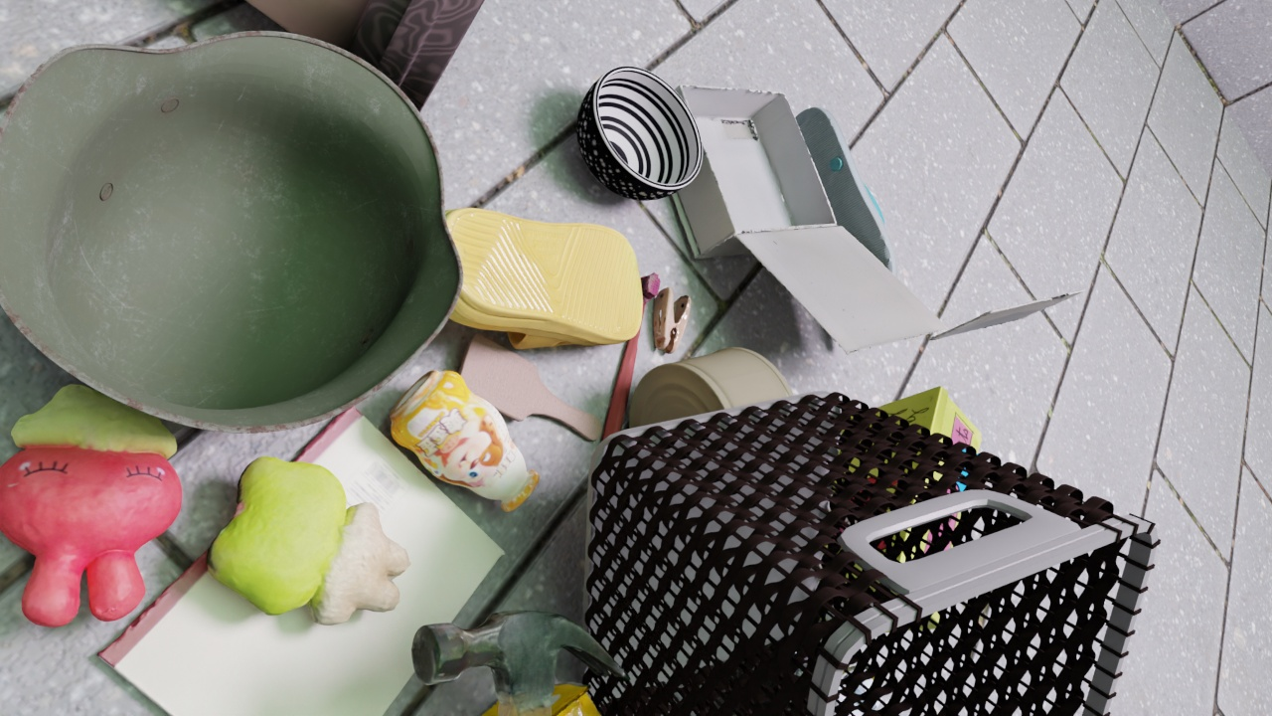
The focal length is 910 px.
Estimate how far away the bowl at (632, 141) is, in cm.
82.3
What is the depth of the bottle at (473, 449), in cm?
63.5
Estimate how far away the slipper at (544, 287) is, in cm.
69.8
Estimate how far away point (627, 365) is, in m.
0.770
